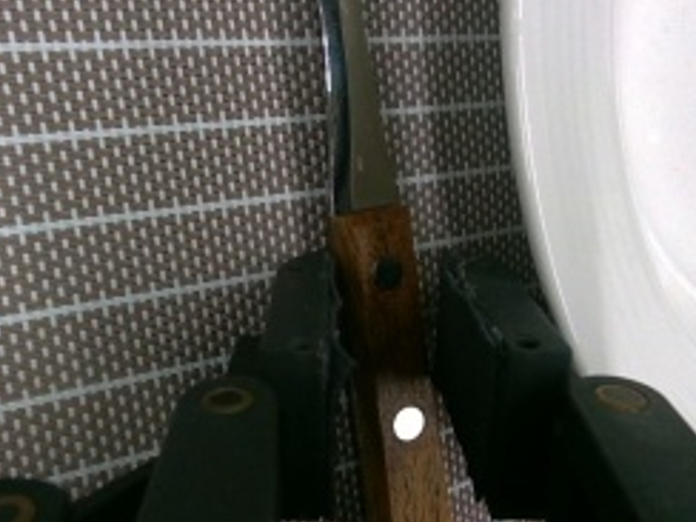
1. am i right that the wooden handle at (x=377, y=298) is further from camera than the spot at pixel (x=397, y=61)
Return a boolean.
False
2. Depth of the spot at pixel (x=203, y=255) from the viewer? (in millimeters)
100 millimeters
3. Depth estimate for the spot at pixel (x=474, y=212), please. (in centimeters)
12.2 centimeters
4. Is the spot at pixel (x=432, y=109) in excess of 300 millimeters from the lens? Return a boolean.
False
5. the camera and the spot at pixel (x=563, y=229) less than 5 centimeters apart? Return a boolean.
False
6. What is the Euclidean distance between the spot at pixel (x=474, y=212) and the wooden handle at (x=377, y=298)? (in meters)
0.043 meters
